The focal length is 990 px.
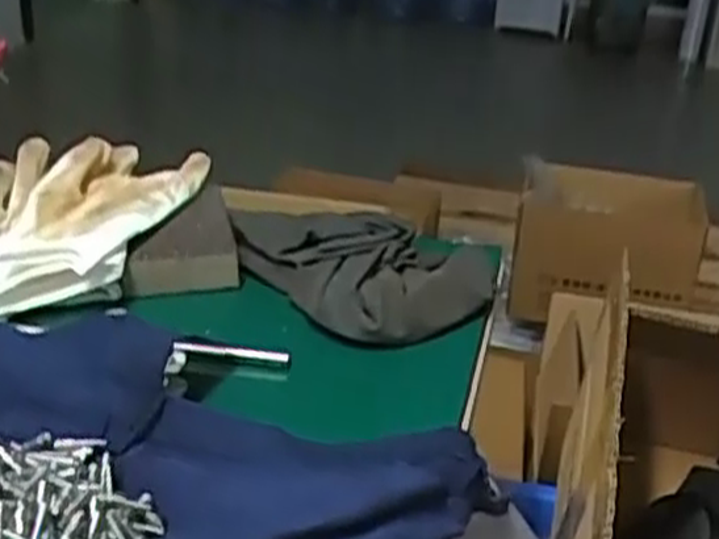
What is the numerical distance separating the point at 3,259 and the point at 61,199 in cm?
7.2

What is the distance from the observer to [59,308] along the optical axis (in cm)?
55.9

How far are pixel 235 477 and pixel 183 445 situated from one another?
0.032 meters

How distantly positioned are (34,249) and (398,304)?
21.1cm

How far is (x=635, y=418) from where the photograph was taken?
78.4 cm

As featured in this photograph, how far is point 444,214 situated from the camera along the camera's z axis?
93.12 inches

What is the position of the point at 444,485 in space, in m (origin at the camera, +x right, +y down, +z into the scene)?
(0.037, 0.095, 0.434)

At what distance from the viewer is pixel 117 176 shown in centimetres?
67.5

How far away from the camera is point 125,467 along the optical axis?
44.8 cm

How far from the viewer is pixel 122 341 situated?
502 mm

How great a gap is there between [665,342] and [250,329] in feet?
1.051

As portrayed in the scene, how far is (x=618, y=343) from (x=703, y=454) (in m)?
0.233

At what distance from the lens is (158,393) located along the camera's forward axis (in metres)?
0.463

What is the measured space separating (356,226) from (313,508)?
0.821 ft

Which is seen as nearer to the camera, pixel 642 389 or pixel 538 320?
pixel 642 389

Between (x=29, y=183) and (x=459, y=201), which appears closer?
(x=29, y=183)

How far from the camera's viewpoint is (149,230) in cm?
61.1

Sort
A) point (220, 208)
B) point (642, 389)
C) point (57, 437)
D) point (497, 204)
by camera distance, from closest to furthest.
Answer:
1. point (57, 437)
2. point (220, 208)
3. point (642, 389)
4. point (497, 204)

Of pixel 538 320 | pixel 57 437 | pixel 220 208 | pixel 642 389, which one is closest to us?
pixel 57 437

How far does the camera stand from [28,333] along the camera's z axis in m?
0.532

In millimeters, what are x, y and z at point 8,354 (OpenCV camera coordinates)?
(-176, 43, 509)

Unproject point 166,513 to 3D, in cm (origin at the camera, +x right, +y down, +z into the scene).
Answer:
(-8.2, 10.3, 42.5)
